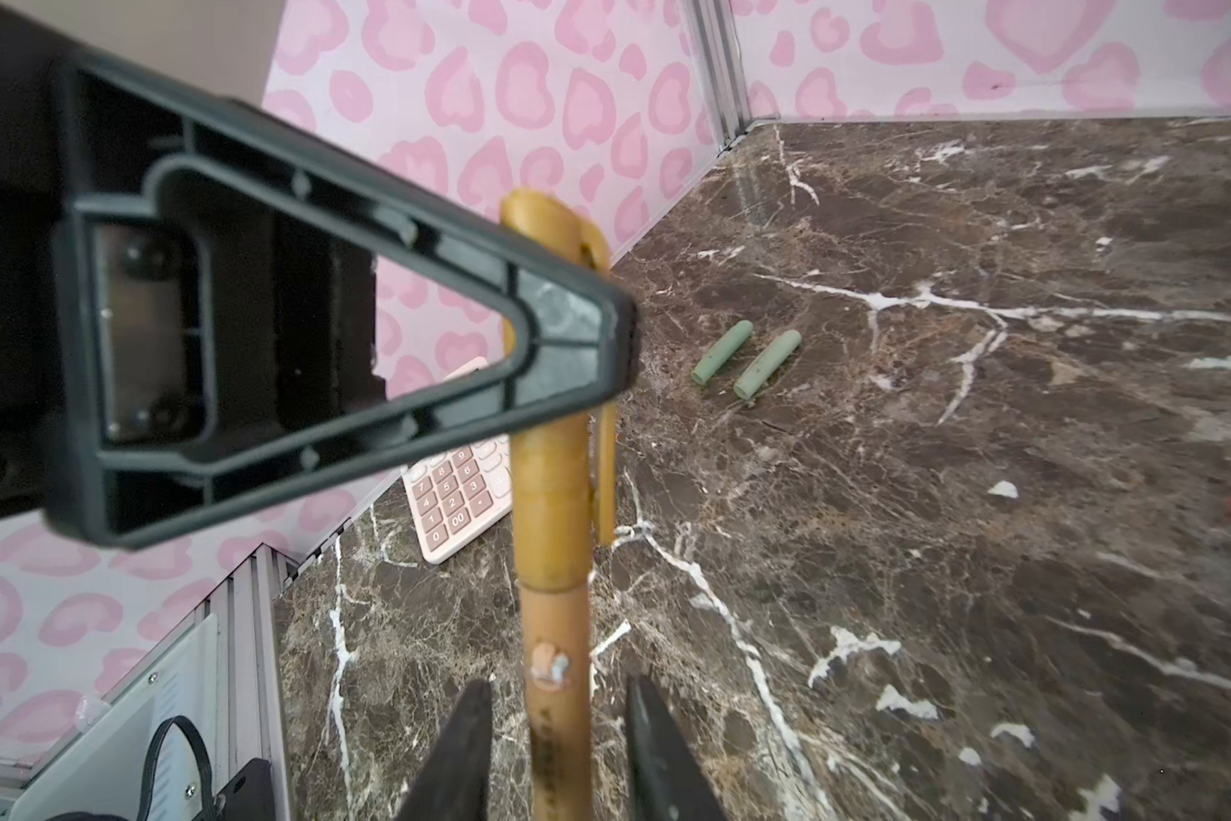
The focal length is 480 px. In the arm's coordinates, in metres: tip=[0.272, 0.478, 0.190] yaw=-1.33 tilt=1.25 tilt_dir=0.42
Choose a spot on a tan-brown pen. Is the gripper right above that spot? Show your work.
Tan-brown pen: pixel (551, 485)
Spot straight below the gripper: (578, 671)
Gap right in the image ≈ 0.015 m (as if seen from straight overhead; perspective puts the point's pixel left of the landing spot)
Gap up in the image ≈ 0.014 m
Image right, in the arm's axes = (cos(yaw), sin(yaw)) = (cos(-1.33), sin(-1.33)) = (0.238, -0.971)
Image up, in the arm's axes = (-sin(yaw), cos(yaw)) = (0.971, 0.238)
Move = gap right × image right + gap up × image up = 0.015 × (0.238, -0.971) + 0.014 × (0.971, 0.238) = (0.017, -0.011) m
Goal = tip + move = (0.272, 0.478) + (0.017, -0.011) = (0.289, 0.467) m
Distance to move = √(0.017² + (-0.011)²) = 0.02025 m
Lined up (within 0.02 m)? 0.02025 ≥ 0.02, so no
